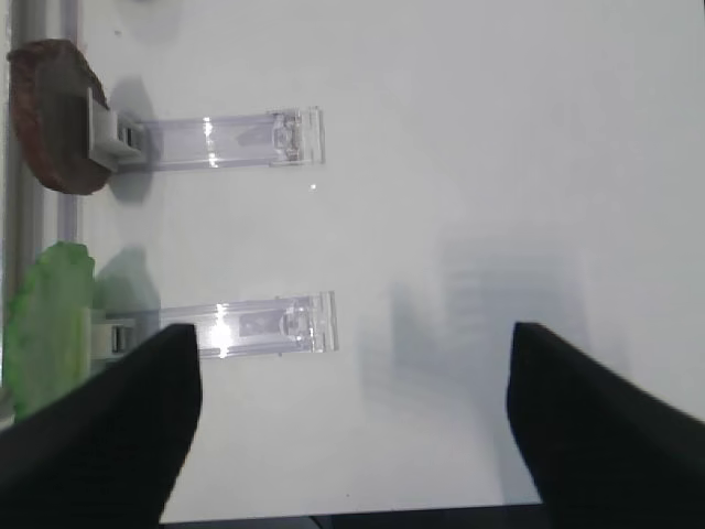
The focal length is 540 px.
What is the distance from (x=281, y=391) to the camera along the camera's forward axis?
0.345 metres

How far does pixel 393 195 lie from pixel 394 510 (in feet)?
0.660

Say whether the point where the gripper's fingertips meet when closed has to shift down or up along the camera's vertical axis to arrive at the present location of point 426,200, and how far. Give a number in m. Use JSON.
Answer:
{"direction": "up", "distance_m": 0.057}

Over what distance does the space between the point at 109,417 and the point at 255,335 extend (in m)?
0.273

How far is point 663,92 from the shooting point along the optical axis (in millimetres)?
370

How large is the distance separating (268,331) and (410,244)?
0.110 meters

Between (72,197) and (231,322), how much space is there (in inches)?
5.44

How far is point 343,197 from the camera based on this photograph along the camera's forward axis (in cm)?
36.2

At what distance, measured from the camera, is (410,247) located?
1.172 feet

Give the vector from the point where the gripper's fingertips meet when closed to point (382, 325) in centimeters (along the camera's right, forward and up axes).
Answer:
(1.8, 22.8, -2.6)

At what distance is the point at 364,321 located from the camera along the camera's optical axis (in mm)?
351

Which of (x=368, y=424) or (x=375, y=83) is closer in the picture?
(x=368, y=424)

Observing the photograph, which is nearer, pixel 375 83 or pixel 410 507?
pixel 410 507

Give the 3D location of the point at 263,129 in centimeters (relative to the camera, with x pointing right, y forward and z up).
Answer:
(-6.3, 36.9, 8.1)

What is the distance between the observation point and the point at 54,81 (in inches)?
11.56

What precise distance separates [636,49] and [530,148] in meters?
0.102

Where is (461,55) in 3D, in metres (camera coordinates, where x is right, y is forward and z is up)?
(0.073, 0.373, 0.132)

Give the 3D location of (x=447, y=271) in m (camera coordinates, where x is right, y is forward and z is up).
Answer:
(0.061, 0.355, -0.016)

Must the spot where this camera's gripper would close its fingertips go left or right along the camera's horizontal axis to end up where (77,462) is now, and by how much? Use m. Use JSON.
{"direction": "left", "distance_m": 0.036}

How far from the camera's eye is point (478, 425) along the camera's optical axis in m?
0.341

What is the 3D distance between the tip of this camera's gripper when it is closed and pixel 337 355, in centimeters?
23.0

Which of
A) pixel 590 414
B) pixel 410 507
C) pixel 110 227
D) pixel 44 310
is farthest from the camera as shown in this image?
pixel 110 227

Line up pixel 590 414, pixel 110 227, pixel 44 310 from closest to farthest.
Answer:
pixel 590 414 < pixel 44 310 < pixel 110 227

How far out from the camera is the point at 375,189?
0.363 m

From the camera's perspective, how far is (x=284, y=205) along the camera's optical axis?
36.2cm

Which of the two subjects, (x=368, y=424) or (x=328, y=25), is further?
(x=328, y=25)

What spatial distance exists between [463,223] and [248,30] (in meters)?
0.200
